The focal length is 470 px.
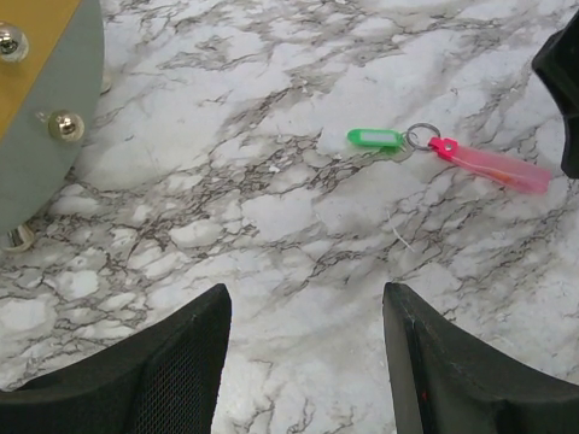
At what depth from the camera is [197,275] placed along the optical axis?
0.37 meters

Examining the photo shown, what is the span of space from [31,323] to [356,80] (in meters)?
0.33

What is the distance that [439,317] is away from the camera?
10.8 cm

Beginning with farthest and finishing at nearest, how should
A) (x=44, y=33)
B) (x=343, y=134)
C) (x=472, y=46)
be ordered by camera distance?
(x=472, y=46) > (x=343, y=134) > (x=44, y=33)

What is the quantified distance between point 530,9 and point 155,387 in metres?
0.54

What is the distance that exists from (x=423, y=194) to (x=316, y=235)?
9.7cm

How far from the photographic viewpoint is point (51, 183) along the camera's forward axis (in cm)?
36.4

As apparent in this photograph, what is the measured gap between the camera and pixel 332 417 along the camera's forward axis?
32.0 cm

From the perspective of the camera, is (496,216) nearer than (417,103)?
Yes

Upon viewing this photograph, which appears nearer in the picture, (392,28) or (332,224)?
(332,224)

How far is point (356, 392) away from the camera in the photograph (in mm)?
327

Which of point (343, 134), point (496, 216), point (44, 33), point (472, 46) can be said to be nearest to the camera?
point (44, 33)

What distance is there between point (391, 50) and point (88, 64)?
0.27 metres

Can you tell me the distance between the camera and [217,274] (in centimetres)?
36.6

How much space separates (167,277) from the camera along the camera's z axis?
0.37 m

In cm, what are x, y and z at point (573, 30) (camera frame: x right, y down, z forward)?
(13.2, -8.7, 21.2)

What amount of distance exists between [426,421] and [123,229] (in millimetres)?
337

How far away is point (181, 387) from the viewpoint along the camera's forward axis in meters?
0.10

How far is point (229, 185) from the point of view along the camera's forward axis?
1.302 ft

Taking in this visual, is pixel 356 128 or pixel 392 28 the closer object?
pixel 356 128

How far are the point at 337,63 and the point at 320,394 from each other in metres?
0.30

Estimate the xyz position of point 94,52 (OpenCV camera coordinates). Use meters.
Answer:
(-0.150, -0.127, 0.382)

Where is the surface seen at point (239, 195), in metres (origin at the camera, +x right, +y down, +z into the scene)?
(-0.040, -0.017, 0.393)
